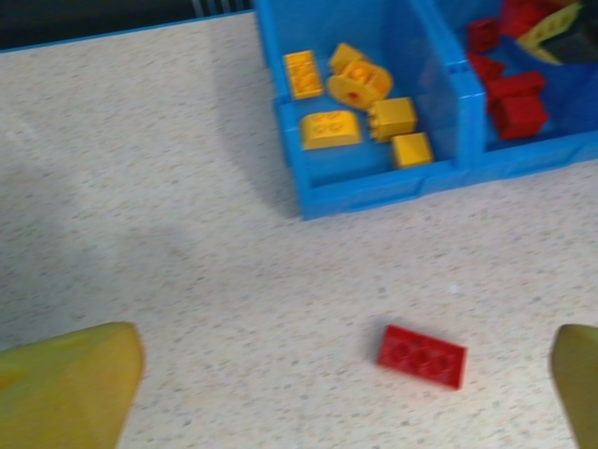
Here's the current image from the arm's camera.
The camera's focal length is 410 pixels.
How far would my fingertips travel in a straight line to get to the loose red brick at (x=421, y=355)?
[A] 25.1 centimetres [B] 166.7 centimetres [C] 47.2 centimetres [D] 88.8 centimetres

A

